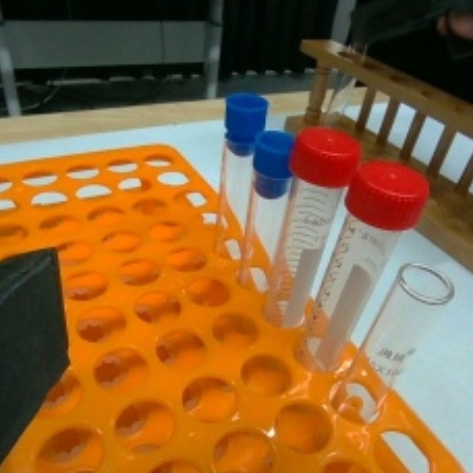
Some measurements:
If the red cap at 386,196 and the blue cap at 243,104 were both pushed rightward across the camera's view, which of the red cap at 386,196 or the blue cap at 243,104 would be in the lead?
The red cap.
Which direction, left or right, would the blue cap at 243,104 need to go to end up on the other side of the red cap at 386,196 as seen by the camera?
Right.
